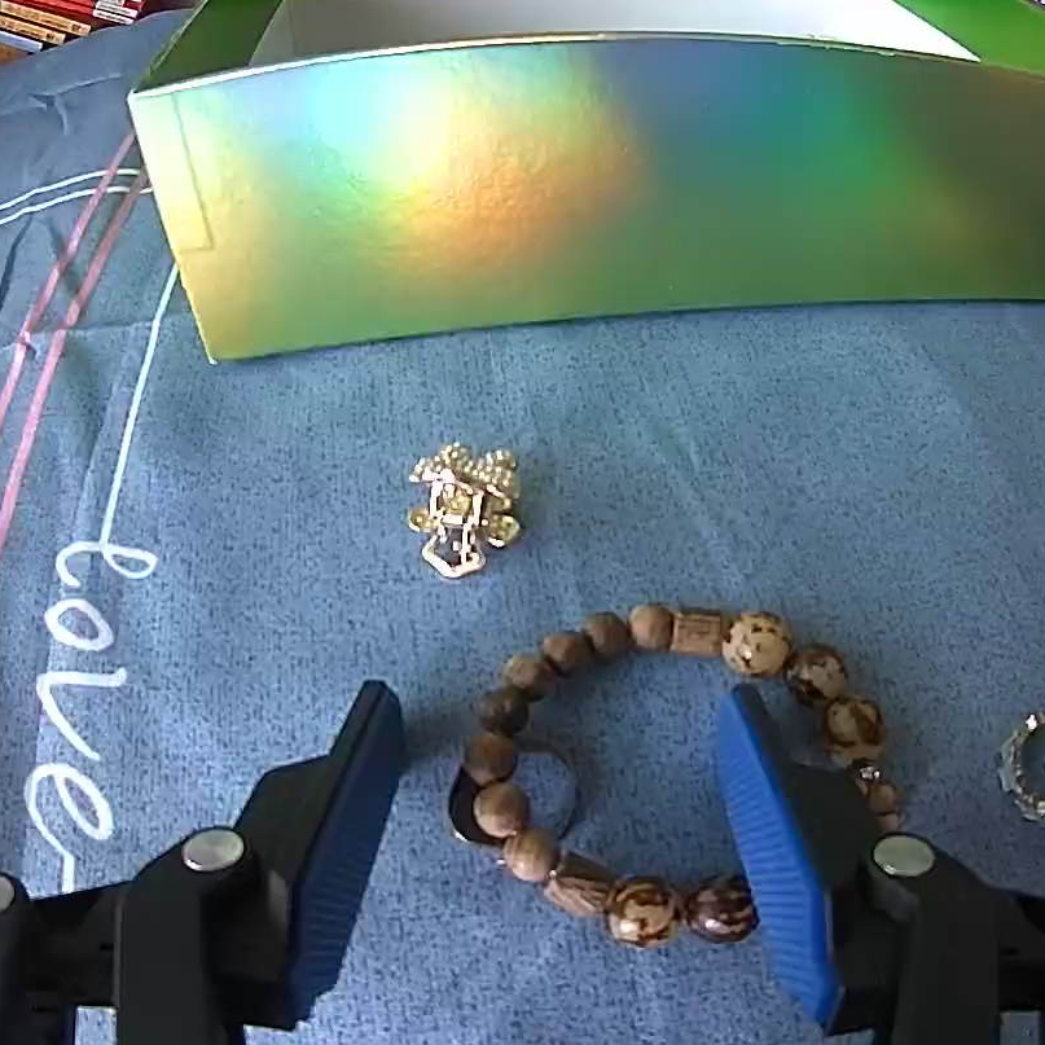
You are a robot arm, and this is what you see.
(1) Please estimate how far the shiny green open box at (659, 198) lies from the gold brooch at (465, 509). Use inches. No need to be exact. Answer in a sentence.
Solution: The estimated distance from the gold brooch at (465, 509) to the shiny green open box at (659, 198) is 3 inches.
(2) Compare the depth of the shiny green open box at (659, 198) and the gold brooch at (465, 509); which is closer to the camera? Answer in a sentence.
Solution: Of the shiny green open box at (659, 198) and the gold brooch at (465, 509), the lower depth value goes to the gold brooch.
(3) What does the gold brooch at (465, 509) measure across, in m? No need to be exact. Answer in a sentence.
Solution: For the gold brooch at (465, 509), the width is 0.02 metres.
